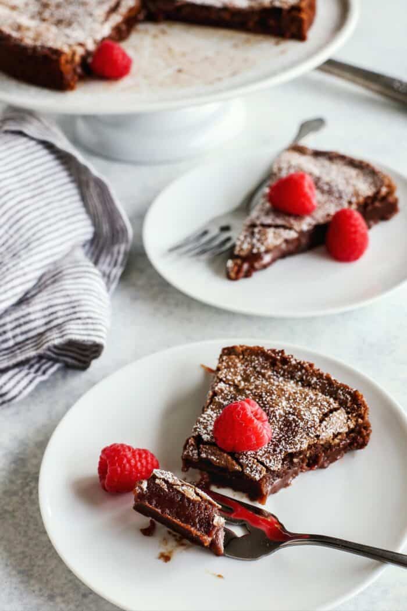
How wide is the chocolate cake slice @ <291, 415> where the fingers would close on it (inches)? Approximately 3.3 inches.
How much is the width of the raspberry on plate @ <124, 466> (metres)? About 0.022 metres.
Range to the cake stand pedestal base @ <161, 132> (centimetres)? Somewhere near 73.4 centimetres.
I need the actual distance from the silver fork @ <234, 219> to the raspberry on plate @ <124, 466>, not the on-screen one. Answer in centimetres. Roughly 20.7 centimetres in a straight line.
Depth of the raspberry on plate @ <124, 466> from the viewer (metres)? I'd estimate 0.498 metres.
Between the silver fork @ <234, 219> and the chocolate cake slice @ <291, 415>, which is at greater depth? The silver fork.
